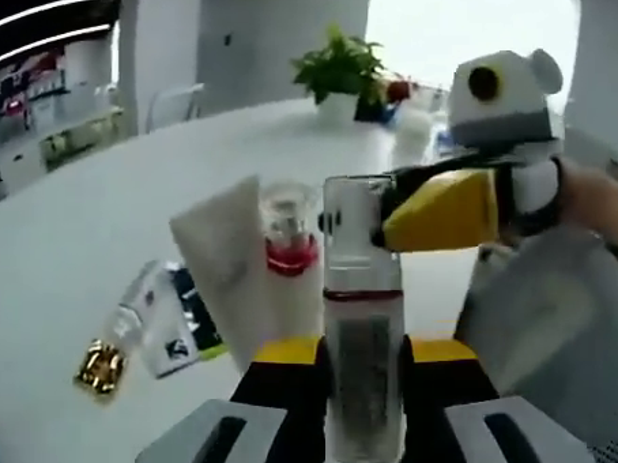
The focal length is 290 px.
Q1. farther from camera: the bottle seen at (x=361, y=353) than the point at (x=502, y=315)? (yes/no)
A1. no

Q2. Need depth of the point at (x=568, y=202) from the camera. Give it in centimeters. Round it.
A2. approximately 14 centimeters

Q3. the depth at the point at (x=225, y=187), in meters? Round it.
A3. approximately 0.56 meters

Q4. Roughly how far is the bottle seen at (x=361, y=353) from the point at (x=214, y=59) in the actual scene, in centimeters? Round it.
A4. approximately 357 centimeters

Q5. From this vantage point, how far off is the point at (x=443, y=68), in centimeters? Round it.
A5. approximately 179 centimeters

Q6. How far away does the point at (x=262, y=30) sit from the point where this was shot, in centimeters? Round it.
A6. approximately 238 centimeters

